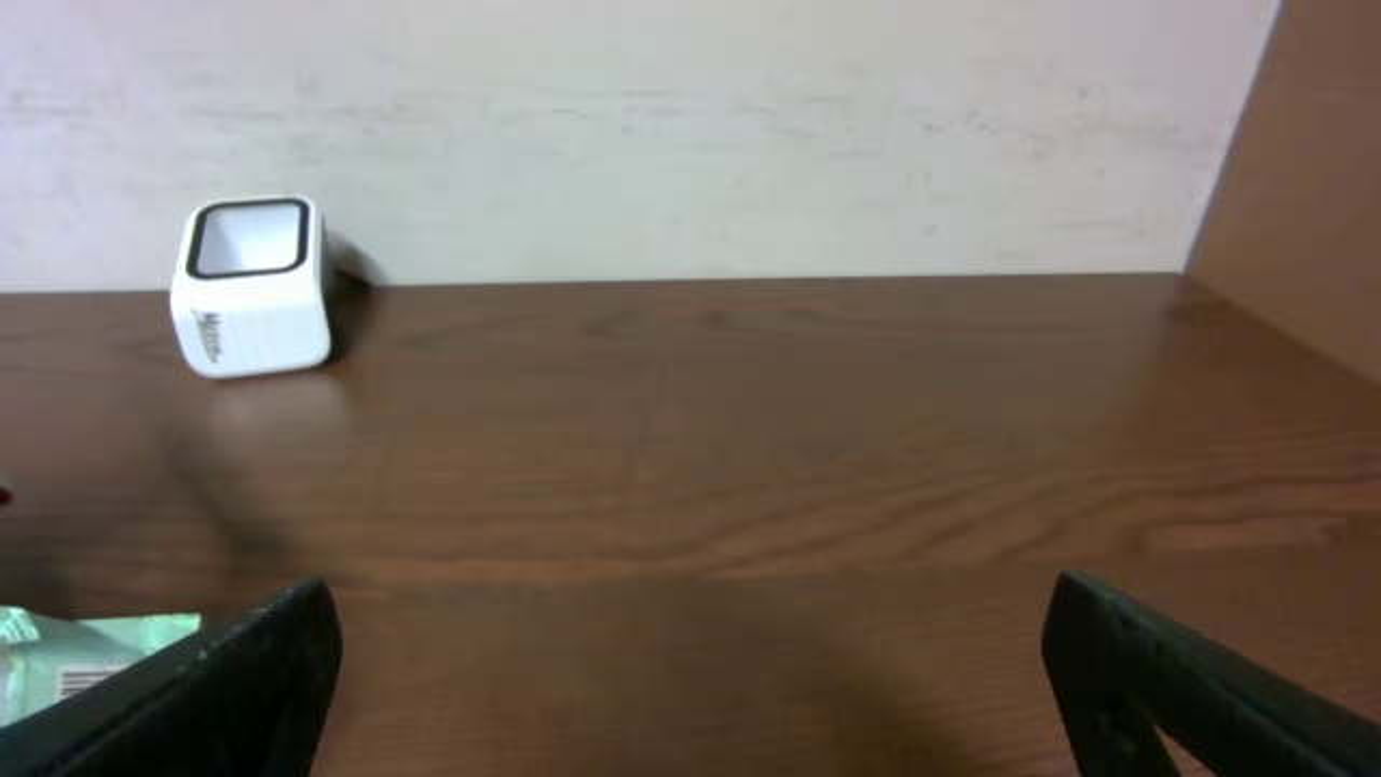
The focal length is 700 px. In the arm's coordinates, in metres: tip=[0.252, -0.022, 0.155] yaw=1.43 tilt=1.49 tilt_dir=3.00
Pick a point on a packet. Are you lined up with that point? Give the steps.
Packet: at (87, 657)
Going straight down, the gripper lands: below the picture
Gap right in the picture ≈ -0.219 m
Gap up in the picture ≈ 0.103 m
Picture right, in the arm's axes = (cos(yaw), sin(yaw)) = (cos(1.43), sin(1.43)) = (0.140, 0.990)
Picture up, in the arm's axes = (-sin(yaw), cos(yaw)) = (-0.990, 0.140)
Move = gap right · picture right + gap up · picture up = -0.219 · (0.140, 0.990) + 0.103 · (-0.990, 0.140) = (-0.133, -0.202) m
New position = tip + move = (0.252, -0.022) + (-0.133, -0.202) = (0.119, -0.224) m
Length of the move = √((-0.133)² + (-0.202)²) = 0.242 m
Lined up (within 0.02 m)? 0.242 ≥ 0.02, so no
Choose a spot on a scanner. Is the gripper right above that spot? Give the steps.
Scanner: at (255, 285)
Going straight down, the gripper lands: below the picture
Gap right in the picture ≈ -0.272 m
Gap up in the picture ≈ 0.341 m
Picture right, in the arm's axes = (cos(yaw), sin(yaw)) = (cos(1.43), sin(1.43)) = (0.140, 0.990)
Picture up, in the arm's axes = (-sin(yaw), cos(yaw)) = (-0.990, 0.140)
Move = gap right · picture right + gap up · picture up = -0.272 · (0.140, 0.990) + 0.341 · (-0.990, 0.140) = (-0.376, -0.222) m
New position = tip + move = (0.252, -0.022) + (-0.376, -0.222) = (-0.124, -0.244) m
Length of the move = √((-0.376)² + (-0.222)²) = 0.437 m
Lined up (within 0.02 m)? 0.437 ≥ 0.02, so no
